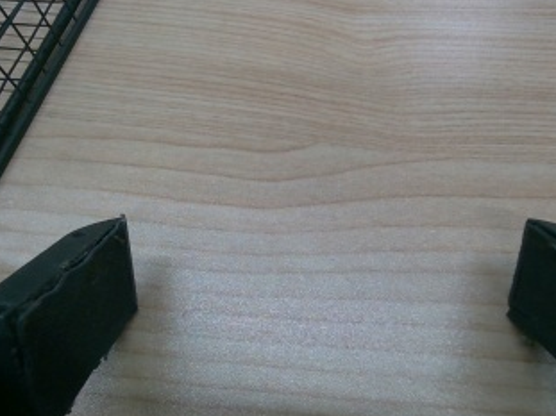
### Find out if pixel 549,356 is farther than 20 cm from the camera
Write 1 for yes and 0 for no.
0

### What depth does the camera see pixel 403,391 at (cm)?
~8.8 cm.

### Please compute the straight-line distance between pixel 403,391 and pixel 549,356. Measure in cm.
~3.7 cm.

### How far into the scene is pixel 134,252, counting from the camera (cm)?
~10.5 cm.

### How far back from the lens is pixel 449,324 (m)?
~0.094 m.

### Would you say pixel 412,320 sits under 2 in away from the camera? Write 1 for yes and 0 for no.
0

